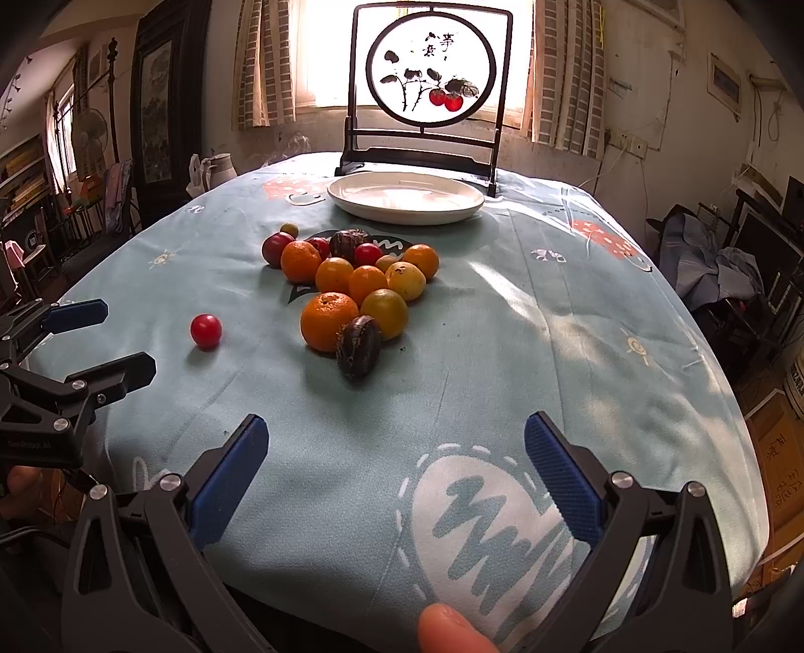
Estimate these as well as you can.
If the white plate at pixel (397, 198) marks the destination, how far should the dark wrinkled passion fruit at pixel (358, 338) travel left/right, up/down and forward/back as the camera sees it? (in inches)
Answer:
0.9in to the right / 9.1in up / 12.3in forward.
Is the large orange at pixel (327, 311) positioned nearer to the camera than the white plate at pixel (397, 198), or farther away from it? Answer with closer or farther.
Answer:
Closer.
As seen in the frame, should the large orange at pixel (327, 311) be carried up or down to reach the white plate at pixel (397, 198)?
Answer:
Up.
